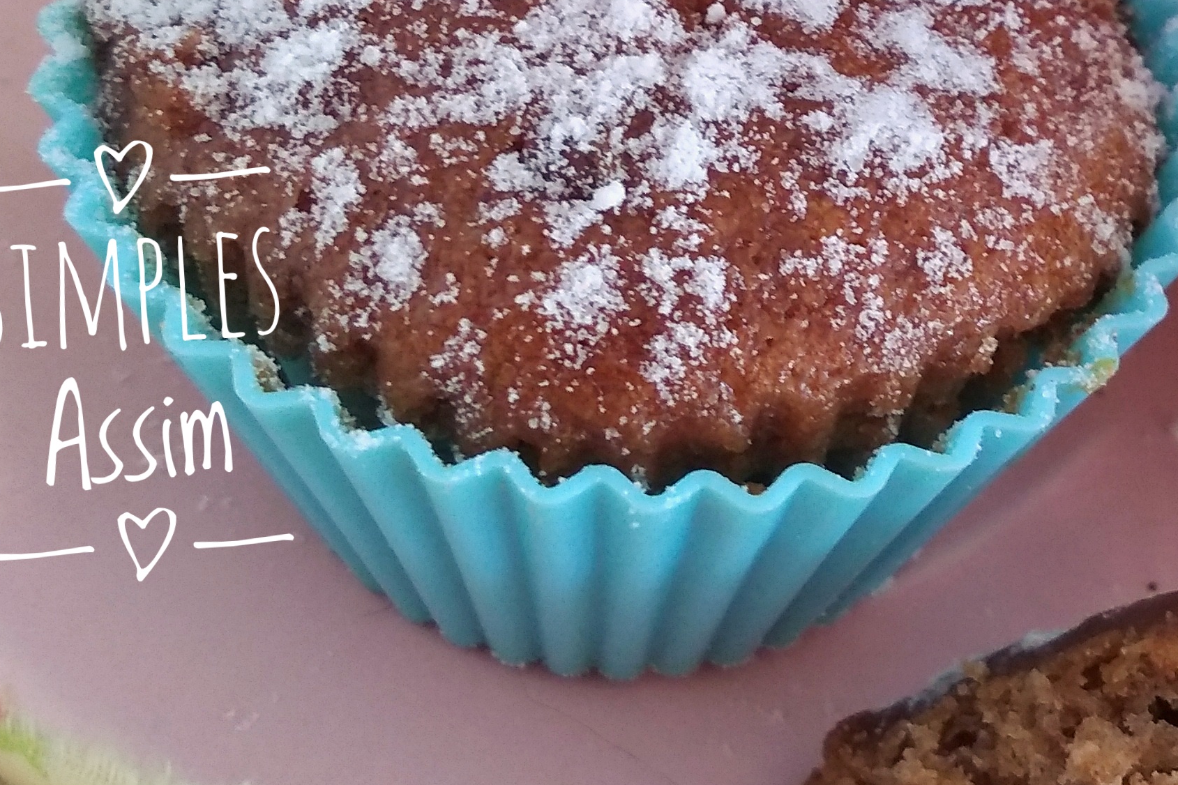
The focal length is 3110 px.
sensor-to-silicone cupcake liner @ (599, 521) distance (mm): 177
